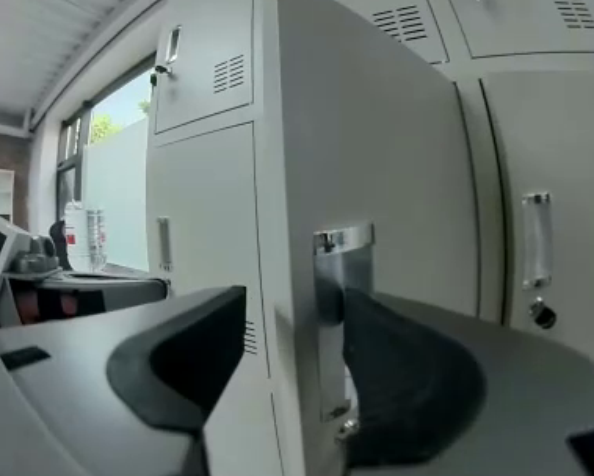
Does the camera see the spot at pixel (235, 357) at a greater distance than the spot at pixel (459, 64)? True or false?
False.
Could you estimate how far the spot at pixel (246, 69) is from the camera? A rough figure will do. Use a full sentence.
The spot at pixel (246, 69) lies at roughly 32 centimetres from the camera.
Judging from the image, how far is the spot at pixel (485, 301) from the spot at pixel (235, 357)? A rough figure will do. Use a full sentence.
The Euclidean distance from the spot at pixel (485, 301) to the spot at pixel (235, 357) measures 29 centimetres.
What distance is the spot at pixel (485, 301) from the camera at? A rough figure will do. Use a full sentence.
The camera is separated from the spot at pixel (485, 301) by 25 centimetres.
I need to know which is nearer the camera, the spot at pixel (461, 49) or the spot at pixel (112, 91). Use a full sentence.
Comparing the spot at pixel (461, 49) and the spot at pixel (112, 91), the smaller distance from the camera belongs to the spot at pixel (461, 49).
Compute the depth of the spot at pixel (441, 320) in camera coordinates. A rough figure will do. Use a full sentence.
By my estimate, the spot at pixel (441, 320) is 7 centimetres from the camera.
